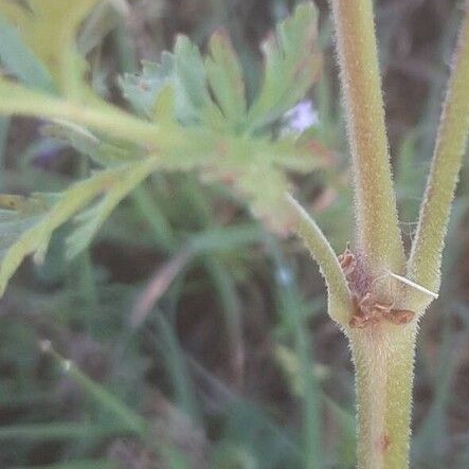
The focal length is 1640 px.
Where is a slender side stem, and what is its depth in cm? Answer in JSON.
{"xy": [323, 262], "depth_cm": 12.9}
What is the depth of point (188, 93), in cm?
12.6
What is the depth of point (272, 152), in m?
0.114
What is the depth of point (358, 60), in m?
0.123
